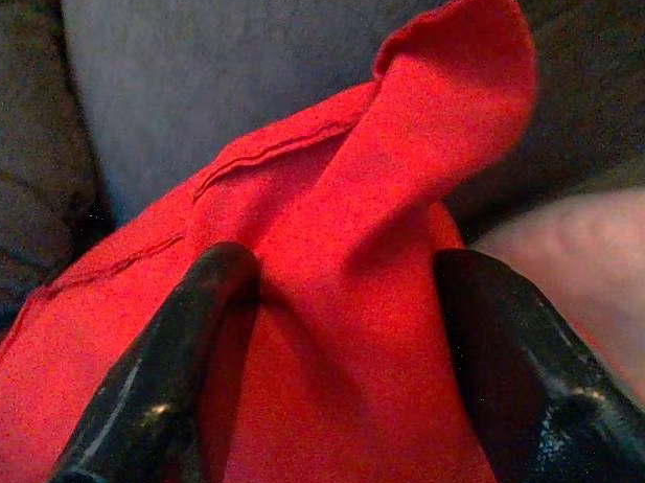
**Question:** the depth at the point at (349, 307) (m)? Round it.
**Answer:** The point at (349, 307) sits about 0.08 metres away.

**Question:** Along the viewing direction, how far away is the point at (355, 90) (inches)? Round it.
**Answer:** That's 4 inches.

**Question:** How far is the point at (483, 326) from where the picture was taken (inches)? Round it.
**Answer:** 3 inches or so.

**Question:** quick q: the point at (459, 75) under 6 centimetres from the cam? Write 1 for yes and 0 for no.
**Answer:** 0

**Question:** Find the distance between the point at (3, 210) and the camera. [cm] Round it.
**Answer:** The camera is 17 centimetres from the point at (3, 210).

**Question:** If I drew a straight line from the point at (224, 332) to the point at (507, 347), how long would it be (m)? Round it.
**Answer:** My estimate is 0.05 metres.

